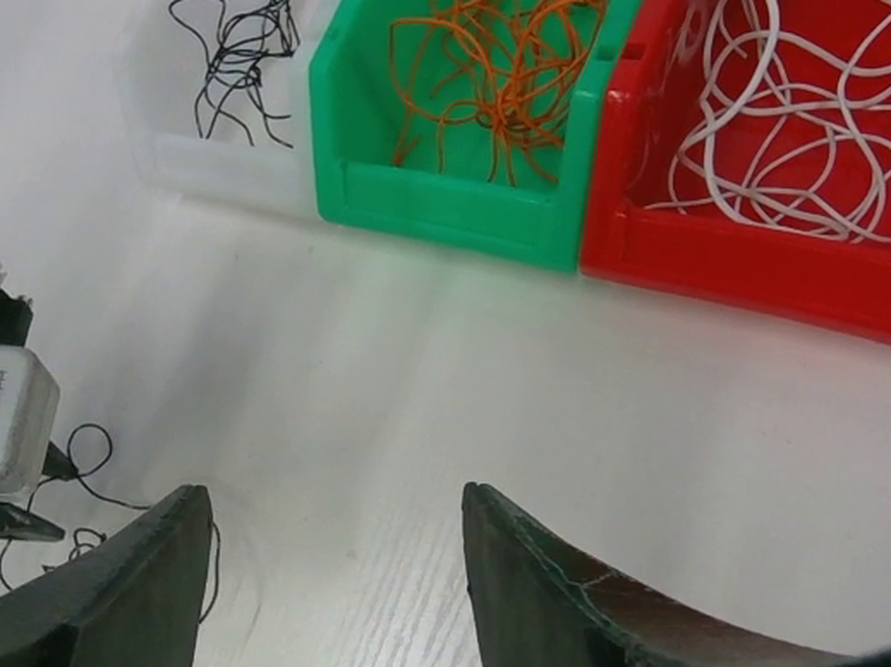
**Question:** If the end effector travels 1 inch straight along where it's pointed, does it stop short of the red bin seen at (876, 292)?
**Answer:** Yep.

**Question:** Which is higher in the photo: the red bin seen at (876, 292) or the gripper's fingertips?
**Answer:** The red bin seen at (876, 292).

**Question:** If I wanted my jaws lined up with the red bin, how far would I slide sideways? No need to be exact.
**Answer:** 7 inches right.

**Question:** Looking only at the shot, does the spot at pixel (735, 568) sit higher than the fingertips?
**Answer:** Nope.

